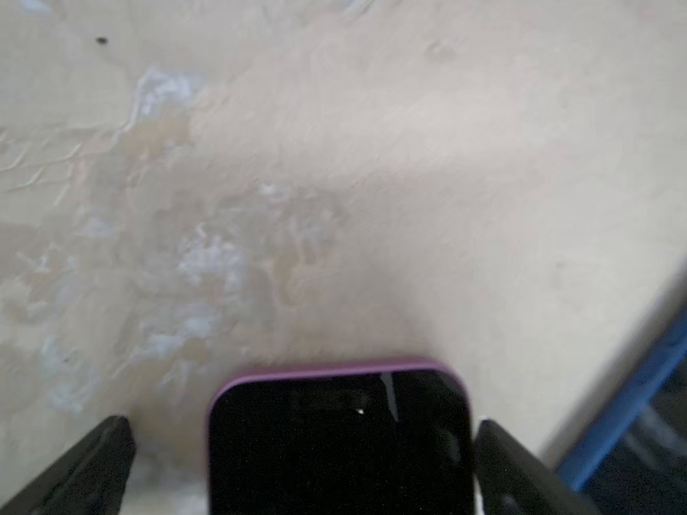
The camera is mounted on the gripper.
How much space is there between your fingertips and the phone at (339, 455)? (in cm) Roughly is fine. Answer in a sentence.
The gap between the jaw tips and the phone at (339, 455) is about 1 centimeter.
